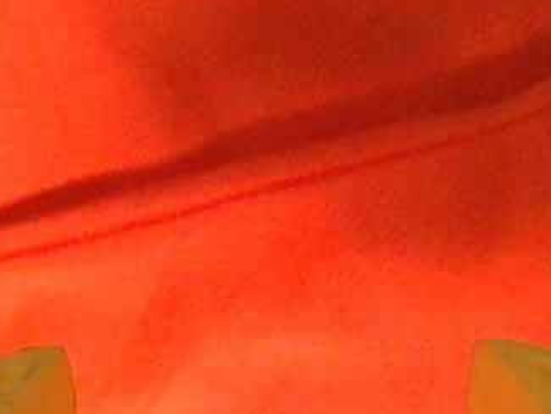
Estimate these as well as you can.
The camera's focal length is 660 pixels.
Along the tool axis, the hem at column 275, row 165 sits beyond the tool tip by 6 cm.
